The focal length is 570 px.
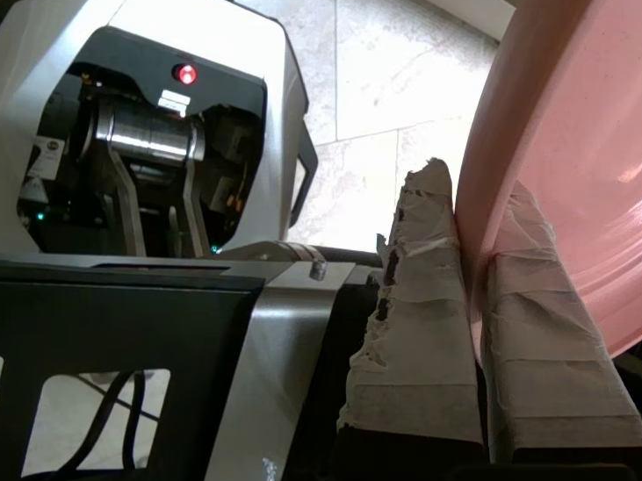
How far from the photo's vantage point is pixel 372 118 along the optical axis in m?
1.340

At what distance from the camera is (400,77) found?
1327 mm

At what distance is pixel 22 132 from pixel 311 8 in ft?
1.960

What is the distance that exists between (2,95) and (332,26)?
0.639 metres

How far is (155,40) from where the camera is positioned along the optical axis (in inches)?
33.27

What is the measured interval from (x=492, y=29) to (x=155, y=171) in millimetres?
770

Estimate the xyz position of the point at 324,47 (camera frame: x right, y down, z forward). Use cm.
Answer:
(1.2, -41.2, 120.8)

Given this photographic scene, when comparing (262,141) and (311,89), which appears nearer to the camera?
(262,141)

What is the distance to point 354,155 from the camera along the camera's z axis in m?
1.364

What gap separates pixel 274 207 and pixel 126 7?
0.374 metres

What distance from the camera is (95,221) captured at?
0.935 meters

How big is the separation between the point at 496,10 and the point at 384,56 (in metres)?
0.346

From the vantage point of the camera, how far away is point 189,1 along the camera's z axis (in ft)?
2.726

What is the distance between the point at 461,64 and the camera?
1.390 meters

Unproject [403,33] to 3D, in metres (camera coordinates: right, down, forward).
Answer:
(0.193, -0.479, 1.277)

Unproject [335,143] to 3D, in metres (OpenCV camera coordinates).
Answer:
(0.039, -0.226, 1.321)

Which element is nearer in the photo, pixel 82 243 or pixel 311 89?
pixel 82 243

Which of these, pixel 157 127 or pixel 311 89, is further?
pixel 311 89

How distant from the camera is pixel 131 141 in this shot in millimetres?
903

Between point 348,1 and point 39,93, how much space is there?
2.101 feet

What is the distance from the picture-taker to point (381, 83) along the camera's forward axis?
1.309 meters
